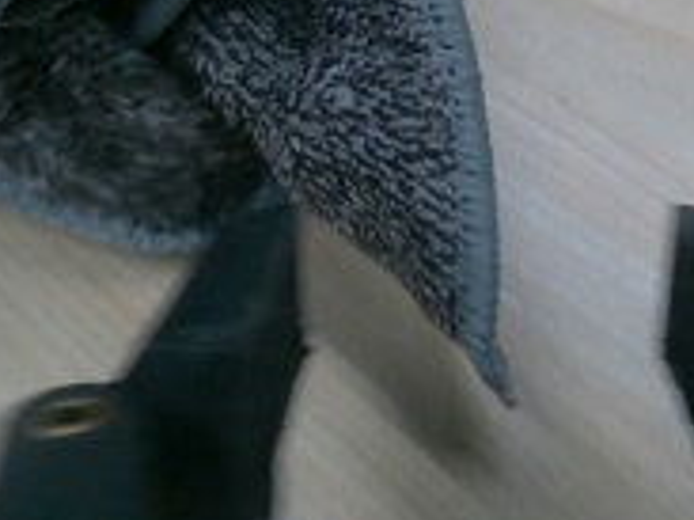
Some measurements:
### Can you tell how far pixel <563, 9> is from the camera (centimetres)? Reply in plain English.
Pixel <563, 9> lies at roughly 16.3 centimetres from the camera.

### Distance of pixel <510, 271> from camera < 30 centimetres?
Yes

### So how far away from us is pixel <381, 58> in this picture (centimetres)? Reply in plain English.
The camera is separated from pixel <381, 58> by 11.3 centimetres.

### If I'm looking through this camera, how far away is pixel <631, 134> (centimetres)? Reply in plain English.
From where the picture was taken, pixel <631, 134> is about 14.8 centimetres away.

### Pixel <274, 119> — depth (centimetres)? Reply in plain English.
Pixel <274, 119> is at a depth of 12.9 centimetres.

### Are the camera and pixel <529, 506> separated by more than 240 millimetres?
No

